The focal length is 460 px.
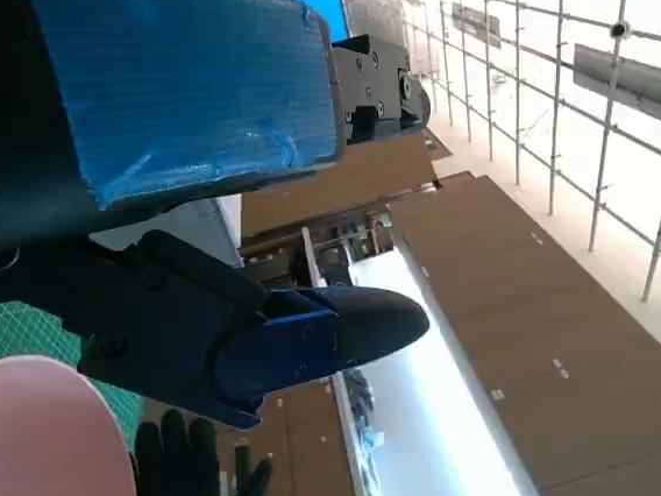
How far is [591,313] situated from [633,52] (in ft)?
5.465

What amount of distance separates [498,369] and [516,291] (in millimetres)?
569

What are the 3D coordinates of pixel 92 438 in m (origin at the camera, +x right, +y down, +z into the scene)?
(-0.183, 0.147, 0.354)

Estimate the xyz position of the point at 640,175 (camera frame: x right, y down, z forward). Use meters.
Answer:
(2.027, -0.476, 2.893)

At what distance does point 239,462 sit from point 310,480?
1.036 ft

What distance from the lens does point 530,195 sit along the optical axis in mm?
3921

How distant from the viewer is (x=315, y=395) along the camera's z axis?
2303 mm

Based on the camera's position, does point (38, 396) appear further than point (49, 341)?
No

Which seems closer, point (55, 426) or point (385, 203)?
point (55, 426)

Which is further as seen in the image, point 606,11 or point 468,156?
point 468,156

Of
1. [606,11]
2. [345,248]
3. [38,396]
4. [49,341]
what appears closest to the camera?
[38,396]

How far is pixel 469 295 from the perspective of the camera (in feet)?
8.652

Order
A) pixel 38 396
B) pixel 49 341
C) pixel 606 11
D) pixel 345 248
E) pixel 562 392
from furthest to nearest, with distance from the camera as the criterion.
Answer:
pixel 345 248 → pixel 606 11 → pixel 562 392 → pixel 49 341 → pixel 38 396

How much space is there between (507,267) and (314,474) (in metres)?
1.636

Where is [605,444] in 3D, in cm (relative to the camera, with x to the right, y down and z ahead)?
(109.3, 77.9, 175.5)

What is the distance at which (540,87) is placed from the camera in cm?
368.6

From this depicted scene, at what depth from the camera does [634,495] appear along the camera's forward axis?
158.4 cm

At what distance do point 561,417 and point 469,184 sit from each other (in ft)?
7.071

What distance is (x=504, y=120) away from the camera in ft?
14.117

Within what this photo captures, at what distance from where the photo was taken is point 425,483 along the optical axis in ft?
7.010

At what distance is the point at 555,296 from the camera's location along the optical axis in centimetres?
245.7

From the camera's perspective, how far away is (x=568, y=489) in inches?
65.51

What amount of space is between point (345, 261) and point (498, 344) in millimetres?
1569
